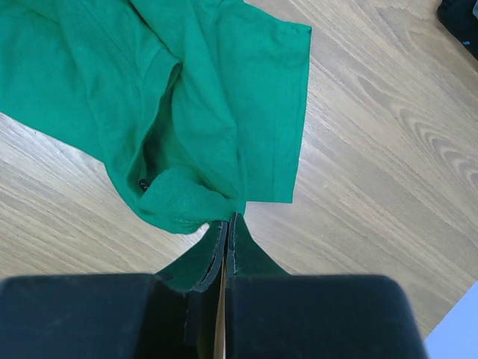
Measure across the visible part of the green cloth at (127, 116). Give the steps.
Physical span ≈ 25.9 cm
Edges: (10, 116), (304, 116)
Apparent span = 304 − 10 = 294 px
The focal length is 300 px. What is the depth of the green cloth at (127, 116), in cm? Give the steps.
Depth = focal length × physical span ÷ apparent span = 300 × 25.9 ÷ 294 = 26.4 cm
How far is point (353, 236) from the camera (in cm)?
32.2
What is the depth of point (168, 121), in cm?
26.3
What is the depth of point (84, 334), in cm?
3.0
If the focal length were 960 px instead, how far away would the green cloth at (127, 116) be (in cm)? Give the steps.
Depth = focal length × physical span ÷ apparent span = 960 × 25.9 ÷ 294 = 84.6 cm
